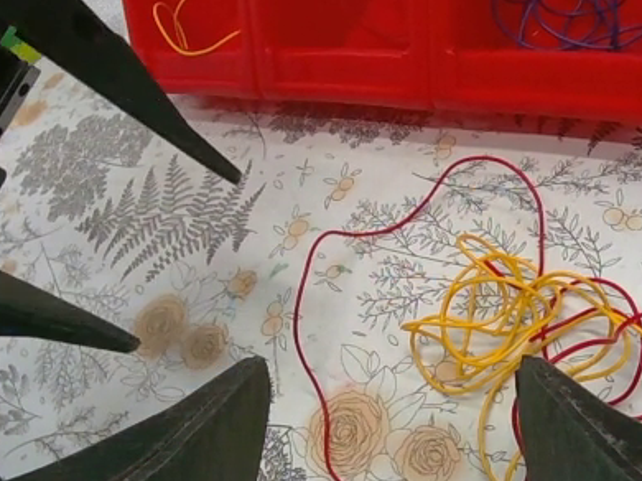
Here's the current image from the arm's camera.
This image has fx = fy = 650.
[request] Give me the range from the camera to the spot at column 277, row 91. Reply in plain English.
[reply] The distance between the camera and the spot at column 277, row 91 comes out to 0.40 m.
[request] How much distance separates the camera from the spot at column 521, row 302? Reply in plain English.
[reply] The distance from the camera to the spot at column 521, row 302 is 0.27 m.
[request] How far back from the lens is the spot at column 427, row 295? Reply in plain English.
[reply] In this image, the depth of the spot at column 427, row 295 is roughly 0.30 m.
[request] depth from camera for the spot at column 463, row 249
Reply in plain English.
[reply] From where the picture was taken, the spot at column 463, row 249 is about 0.31 m away.
